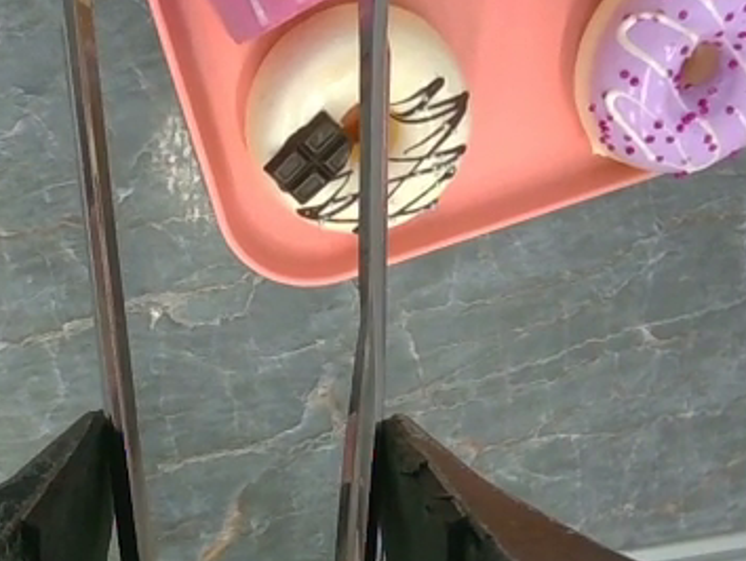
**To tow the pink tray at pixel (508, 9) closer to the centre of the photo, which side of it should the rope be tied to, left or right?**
Left.

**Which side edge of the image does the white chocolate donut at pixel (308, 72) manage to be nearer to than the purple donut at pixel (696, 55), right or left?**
Left.

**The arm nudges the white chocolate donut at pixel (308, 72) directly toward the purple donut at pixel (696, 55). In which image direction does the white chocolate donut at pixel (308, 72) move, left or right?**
Right.

